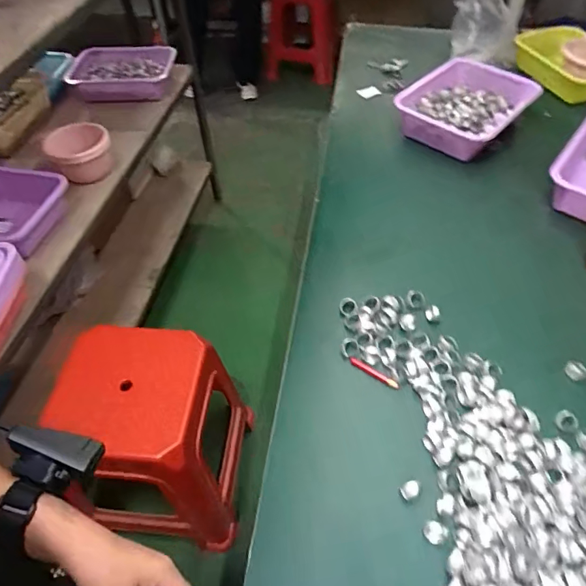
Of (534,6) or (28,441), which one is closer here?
(28,441)

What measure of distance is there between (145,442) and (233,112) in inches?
61.40

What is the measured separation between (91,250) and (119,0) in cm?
163.3

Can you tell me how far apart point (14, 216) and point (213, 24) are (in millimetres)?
1551

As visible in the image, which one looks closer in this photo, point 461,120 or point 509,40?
point 461,120

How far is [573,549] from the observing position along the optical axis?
1.638ft

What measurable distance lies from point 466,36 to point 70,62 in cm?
105.7

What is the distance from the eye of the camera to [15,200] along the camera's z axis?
41.34 inches

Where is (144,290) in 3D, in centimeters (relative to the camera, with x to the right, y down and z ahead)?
(-42.6, -0.7, 132.2)

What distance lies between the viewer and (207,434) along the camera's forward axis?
132.1cm

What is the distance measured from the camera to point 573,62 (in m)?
1.038

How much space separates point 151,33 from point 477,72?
6.289ft

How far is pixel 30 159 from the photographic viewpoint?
1057mm

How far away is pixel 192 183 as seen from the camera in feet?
5.417

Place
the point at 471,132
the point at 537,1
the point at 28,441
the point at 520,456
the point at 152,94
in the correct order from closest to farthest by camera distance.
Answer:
the point at 28,441, the point at 520,456, the point at 471,132, the point at 152,94, the point at 537,1

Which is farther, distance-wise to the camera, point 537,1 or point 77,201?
point 537,1

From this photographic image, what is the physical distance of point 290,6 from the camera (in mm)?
2203

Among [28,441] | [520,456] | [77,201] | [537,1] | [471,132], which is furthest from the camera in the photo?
[537,1]

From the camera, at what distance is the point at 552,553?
1.573ft

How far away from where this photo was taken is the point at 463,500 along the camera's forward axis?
1.743 ft

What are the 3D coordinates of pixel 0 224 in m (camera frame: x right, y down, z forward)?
(-0.634, -0.149, 0.998)

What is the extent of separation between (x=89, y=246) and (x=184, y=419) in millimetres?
714

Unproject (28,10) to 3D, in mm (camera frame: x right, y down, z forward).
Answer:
(-555, -593, 967)
